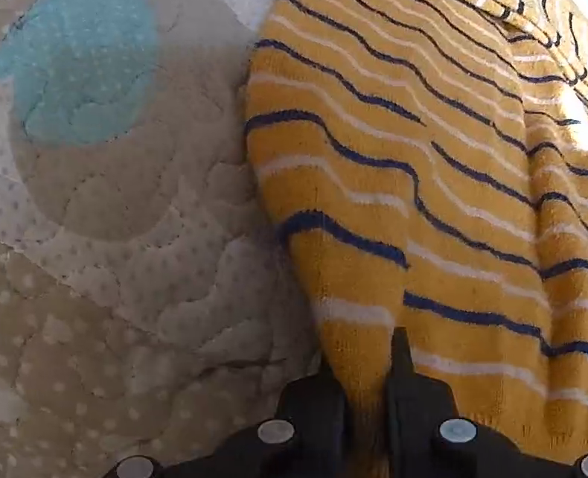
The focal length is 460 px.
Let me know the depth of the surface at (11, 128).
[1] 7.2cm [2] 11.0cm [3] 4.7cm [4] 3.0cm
[2]
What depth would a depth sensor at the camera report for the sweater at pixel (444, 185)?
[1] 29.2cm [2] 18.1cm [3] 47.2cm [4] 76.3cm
[2]
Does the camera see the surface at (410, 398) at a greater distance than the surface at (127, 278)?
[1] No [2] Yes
[1]
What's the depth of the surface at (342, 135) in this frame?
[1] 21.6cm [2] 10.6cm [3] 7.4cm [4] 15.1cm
[4]
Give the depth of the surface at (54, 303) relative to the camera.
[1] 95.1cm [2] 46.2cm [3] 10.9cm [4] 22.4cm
[3]
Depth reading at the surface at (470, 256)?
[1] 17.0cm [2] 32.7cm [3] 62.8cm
[1]
